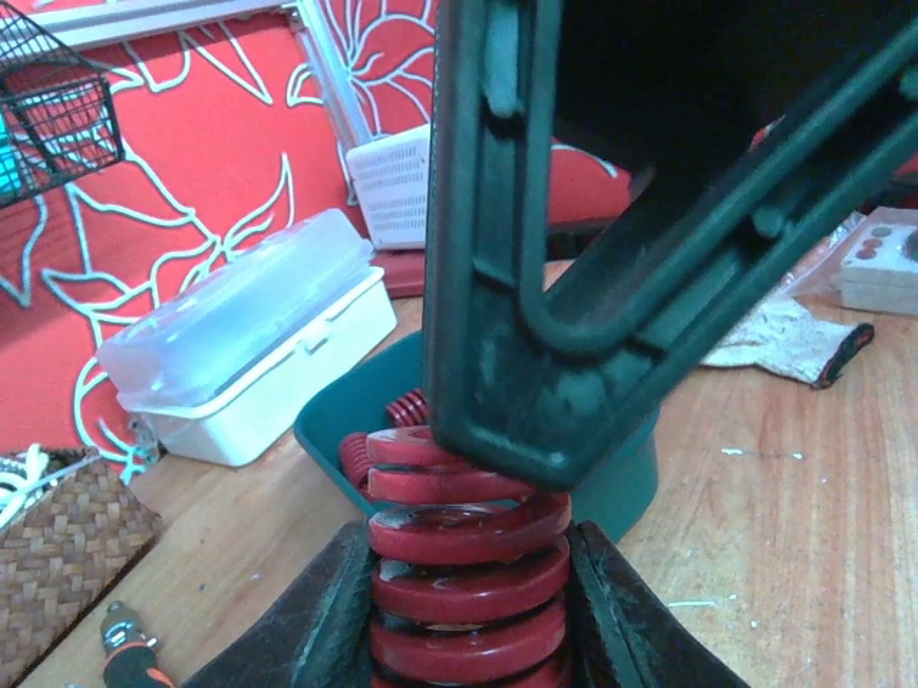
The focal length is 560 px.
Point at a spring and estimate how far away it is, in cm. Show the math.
Position in the image: (469, 576)
Opposite edges: (380, 557), (568, 556)
Size in the image = √((568 - 380)² + (557 - 556)²) = 188 px
Real size ≈ 2.4 cm
Depth = focal length × real size / size in the image = 560 × 2.4 / 188 = 7.1 cm
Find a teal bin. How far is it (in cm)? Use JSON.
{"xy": [613, 498], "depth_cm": 27.1}
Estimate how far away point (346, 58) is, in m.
0.763
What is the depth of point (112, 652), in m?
0.317
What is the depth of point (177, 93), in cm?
62.4
